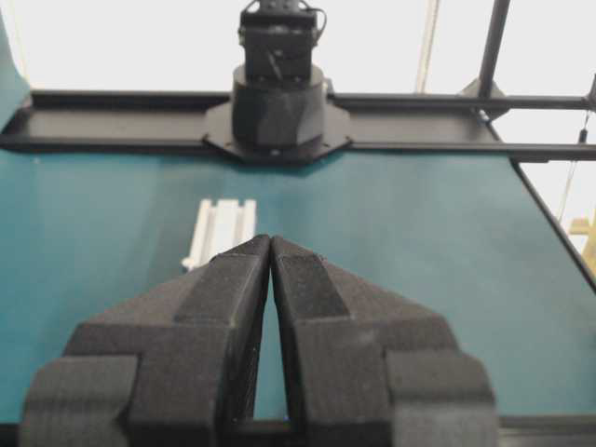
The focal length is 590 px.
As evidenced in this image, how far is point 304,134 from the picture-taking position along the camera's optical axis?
809 millimetres

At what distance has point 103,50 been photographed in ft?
4.73

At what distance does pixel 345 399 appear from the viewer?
8.7cm

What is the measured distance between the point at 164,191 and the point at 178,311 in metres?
0.64

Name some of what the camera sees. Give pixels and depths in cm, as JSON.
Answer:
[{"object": "black frame bar", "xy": [112, 99], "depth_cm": 96.8}, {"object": "rail", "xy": [221, 229], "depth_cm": 61.6}]

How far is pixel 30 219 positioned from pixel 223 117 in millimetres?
329

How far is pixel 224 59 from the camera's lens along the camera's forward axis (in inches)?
58.19

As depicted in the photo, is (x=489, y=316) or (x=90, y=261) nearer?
(x=489, y=316)

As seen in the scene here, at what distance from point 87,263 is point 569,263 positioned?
501 millimetres

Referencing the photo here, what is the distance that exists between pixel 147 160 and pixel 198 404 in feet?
2.42

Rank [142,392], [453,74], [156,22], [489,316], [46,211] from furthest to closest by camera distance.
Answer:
[453,74], [156,22], [46,211], [489,316], [142,392]

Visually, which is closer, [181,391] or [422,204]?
[181,391]

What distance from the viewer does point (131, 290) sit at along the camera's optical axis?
571 millimetres

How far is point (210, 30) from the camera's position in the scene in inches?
56.53

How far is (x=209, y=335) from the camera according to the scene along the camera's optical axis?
9.4 cm

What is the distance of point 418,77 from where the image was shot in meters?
1.56

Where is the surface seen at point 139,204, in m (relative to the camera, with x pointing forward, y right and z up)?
(0.702, -0.175, 0.018)

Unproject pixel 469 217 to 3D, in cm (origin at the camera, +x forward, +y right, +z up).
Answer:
(69.0, 21.3, 0.2)
